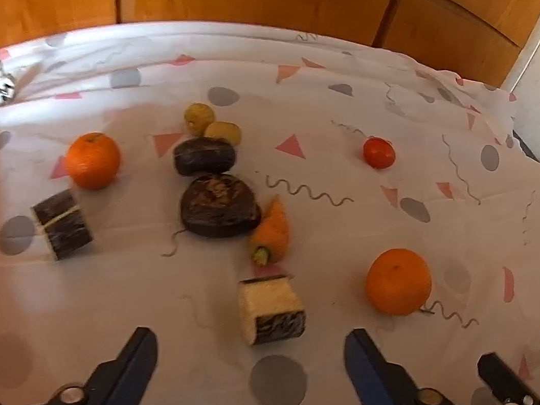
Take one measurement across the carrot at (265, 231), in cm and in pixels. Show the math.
True size ~ 2.1 cm
Edge pixels: (253, 231), (289, 231)
Size in pixels = 289 - 253 = 36 px
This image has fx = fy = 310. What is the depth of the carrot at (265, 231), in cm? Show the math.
Distance = focal length * true size / size in pixels = 310 * 2.1 / 36 = 18.1 cm
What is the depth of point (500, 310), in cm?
19.6
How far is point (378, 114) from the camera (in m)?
0.31
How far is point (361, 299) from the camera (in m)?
0.18
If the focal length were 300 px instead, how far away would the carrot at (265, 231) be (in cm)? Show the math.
Distance = focal length * true size / size in pixels = 300 * 2.1 / 36 = 17.5 cm
